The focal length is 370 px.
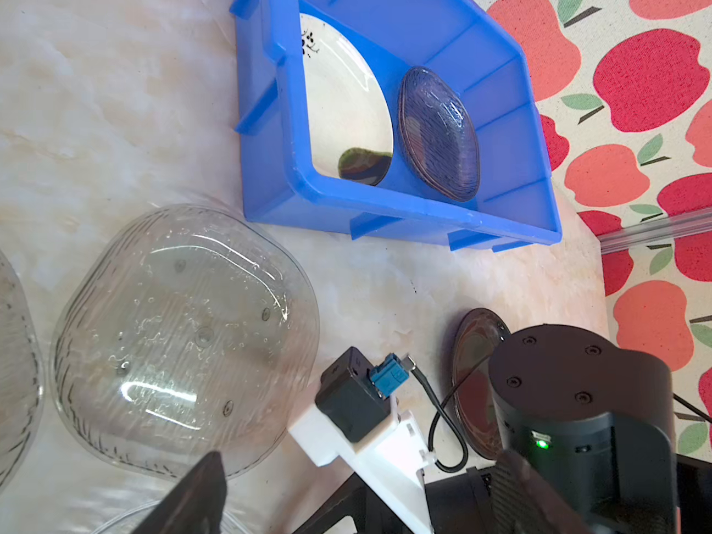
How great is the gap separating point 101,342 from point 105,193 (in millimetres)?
81

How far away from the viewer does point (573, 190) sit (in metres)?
0.786

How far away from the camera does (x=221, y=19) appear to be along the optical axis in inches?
11.58

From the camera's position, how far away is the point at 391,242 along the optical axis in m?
0.376

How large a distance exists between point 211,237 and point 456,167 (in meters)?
0.314

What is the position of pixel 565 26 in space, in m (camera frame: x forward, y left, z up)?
(0.520, -0.303, 0.326)

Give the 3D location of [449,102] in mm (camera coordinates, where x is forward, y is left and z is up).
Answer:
(457, -118, 194)

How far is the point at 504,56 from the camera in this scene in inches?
18.08

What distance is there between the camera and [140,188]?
0.232 metres

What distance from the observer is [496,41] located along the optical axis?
0.434 meters

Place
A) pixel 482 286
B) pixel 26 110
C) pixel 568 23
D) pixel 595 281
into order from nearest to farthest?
pixel 26 110
pixel 482 286
pixel 568 23
pixel 595 281

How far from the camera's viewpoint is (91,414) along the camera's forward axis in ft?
0.643

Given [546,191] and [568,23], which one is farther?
[568,23]

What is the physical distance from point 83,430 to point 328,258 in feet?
0.630

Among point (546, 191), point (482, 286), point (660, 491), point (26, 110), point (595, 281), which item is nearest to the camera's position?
point (660, 491)

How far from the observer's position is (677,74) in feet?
1.798

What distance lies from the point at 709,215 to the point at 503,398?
90.3 cm

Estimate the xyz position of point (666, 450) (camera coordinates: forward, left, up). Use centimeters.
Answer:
(13.2, -11.1, -6.1)

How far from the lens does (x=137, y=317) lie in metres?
0.219

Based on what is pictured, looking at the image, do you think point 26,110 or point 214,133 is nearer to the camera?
point 26,110

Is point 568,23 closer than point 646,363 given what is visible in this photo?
No

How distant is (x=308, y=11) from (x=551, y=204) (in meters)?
0.328
